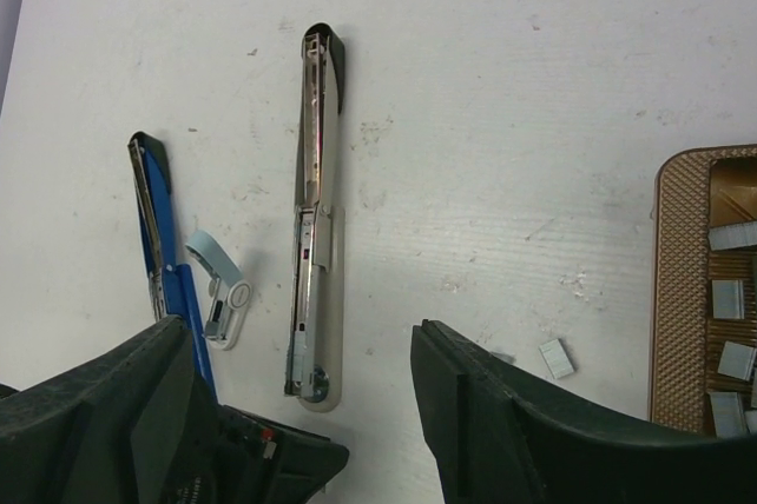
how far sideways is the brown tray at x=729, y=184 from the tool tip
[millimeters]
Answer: right by 207 mm
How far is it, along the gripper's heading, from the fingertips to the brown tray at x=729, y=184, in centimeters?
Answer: 10.5 cm
